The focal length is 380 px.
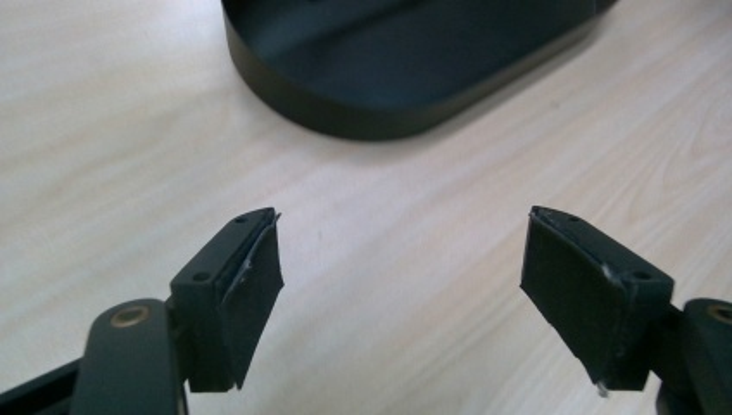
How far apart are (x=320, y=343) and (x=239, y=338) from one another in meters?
0.083

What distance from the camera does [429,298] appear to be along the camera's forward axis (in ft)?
0.555

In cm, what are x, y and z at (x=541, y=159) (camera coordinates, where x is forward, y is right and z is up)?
(21.5, 10.1, 2.8)

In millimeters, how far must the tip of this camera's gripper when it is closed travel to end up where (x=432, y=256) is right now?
70

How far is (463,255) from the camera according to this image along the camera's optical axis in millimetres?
181

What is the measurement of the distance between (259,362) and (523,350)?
11.4 cm

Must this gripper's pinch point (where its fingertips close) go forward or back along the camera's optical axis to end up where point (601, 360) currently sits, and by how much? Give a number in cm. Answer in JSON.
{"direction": "back", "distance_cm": 4.0}

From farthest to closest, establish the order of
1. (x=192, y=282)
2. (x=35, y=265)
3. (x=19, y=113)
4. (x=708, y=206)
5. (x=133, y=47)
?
(x=708, y=206)
(x=133, y=47)
(x=19, y=113)
(x=35, y=265)
(x=192, y=282)

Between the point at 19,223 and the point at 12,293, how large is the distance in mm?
28

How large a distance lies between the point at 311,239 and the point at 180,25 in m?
0.143

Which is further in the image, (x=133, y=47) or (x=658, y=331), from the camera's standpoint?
(x=133, y=47)

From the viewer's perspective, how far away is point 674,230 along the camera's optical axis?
0.698 feet

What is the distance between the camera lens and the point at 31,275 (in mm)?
143

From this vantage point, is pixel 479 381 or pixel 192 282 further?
pixel 479 381

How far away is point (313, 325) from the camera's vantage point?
15.5 centimetres

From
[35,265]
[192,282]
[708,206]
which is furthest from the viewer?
[708,206]

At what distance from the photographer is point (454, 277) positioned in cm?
17.6

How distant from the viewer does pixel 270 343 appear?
0.489 feet

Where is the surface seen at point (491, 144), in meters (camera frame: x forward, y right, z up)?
(0.213, 0.071, 0.036)

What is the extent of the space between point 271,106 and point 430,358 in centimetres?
14.2

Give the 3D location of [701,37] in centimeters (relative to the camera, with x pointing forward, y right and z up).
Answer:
(30.2, 27.1, 13.8)

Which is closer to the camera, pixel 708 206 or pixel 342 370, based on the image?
pixel 342 370

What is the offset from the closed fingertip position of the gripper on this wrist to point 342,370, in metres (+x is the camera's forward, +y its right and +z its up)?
(0.037, -0.019, -0.058)

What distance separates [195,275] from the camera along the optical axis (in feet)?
0.227

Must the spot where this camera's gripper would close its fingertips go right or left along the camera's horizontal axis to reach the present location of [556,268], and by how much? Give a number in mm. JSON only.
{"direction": "right", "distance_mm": 35}

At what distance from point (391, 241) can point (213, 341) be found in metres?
0.115

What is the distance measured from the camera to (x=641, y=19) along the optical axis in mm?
296
